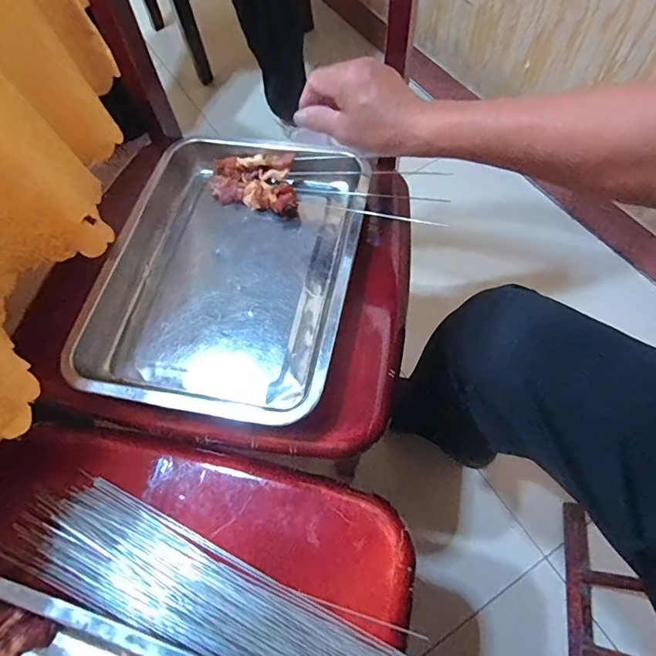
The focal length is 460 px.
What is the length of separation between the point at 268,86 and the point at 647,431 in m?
1.13

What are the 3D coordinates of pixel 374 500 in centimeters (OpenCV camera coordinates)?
(4.2, 15.6, 41.1)

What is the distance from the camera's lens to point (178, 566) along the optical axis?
39.1cm

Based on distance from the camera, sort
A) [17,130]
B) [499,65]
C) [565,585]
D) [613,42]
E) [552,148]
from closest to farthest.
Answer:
1. [552,148]
2. [17,130]
3. [565,585]
4. [613,42]
5. [499,65]

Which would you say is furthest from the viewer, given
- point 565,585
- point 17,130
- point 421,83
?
point 421,83

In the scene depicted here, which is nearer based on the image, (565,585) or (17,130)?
(17,130)

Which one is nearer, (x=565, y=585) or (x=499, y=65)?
(x=565, y=585)

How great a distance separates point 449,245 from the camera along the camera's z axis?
1.05 meters

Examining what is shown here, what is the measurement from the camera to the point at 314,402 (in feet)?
1.33

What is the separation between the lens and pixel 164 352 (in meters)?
0.48

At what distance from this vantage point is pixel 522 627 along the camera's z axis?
0.71 meters

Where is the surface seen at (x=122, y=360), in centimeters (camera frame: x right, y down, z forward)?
(-21.7, 3.5, 48.0)

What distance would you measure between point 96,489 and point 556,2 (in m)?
1.09

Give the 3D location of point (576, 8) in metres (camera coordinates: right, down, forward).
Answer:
(0.451, -0.581, 0.827)

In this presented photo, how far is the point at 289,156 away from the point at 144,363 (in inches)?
12.03

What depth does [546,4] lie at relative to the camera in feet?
2.89

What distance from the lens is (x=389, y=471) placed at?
31.79 inches

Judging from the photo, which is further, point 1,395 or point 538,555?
point 538,555

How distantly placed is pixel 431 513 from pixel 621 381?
491 mm

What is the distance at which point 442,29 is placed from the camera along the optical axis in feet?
3.82

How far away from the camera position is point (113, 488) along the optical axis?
43.1 cm

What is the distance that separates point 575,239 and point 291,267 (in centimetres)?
78.2

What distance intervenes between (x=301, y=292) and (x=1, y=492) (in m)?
0.35
